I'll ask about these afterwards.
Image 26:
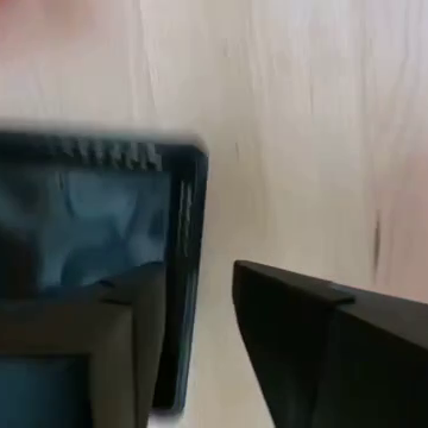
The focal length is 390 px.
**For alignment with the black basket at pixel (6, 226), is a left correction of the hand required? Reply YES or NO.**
YES

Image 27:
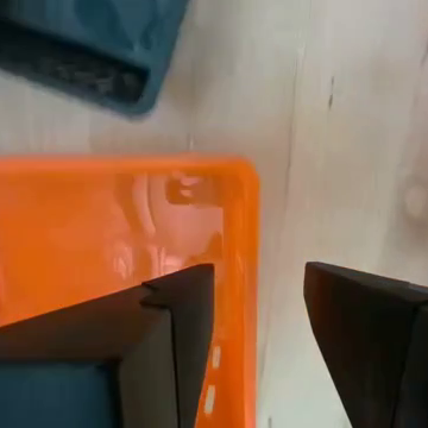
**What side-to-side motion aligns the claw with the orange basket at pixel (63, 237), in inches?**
3.3 inches left

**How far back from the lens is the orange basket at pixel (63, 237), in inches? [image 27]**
roughly 7.0 inches

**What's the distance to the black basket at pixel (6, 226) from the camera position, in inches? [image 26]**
roughly 7.5 inches

